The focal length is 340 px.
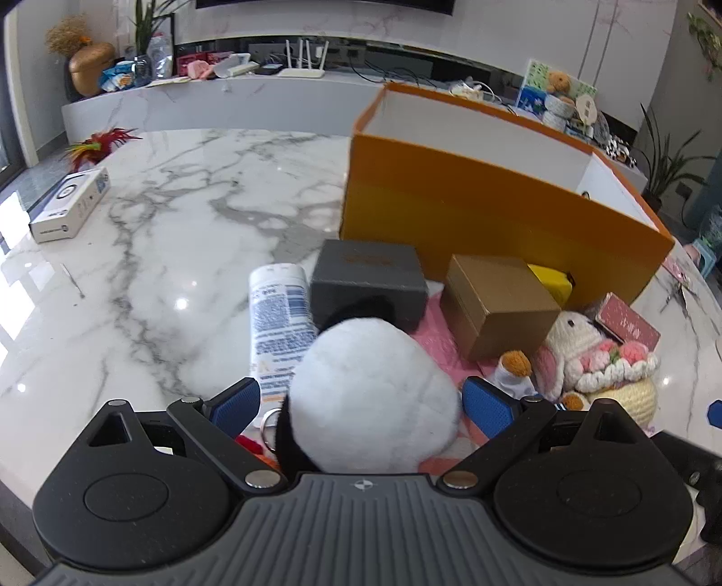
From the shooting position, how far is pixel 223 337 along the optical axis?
8.89 inches

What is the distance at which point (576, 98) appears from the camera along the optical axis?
1173mm

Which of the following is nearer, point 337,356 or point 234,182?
point 337,356

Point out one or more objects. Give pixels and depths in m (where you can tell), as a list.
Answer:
- marble table (158, 252): 0.275 m
- red feathery toy (102, 141): 0.435 m
- white carton (70, 204)
- brown box (497, 301): 0.183 m
- grey box (368, 274): 0.213 m
- white tube (280, 324): 0.214 m

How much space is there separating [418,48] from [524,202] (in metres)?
1.506

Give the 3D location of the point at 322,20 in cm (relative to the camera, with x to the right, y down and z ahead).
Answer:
(-18.8, -131.1, 115.6)

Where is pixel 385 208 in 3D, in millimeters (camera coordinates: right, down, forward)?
(17, -69, 244)

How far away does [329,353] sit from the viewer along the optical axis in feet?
0.505

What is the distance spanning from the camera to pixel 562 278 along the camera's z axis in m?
0.240

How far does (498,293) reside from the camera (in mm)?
189

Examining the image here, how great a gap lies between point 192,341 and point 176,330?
1.8 centimetres

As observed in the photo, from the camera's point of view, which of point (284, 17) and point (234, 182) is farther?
point (284, 17)

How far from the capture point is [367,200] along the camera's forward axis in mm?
242

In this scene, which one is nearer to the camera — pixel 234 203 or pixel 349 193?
pixel 349 193

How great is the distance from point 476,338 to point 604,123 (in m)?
1.842

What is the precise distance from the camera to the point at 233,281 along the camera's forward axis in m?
0.262

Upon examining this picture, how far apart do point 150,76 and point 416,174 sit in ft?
6.291

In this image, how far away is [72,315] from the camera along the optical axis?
0.213 metres
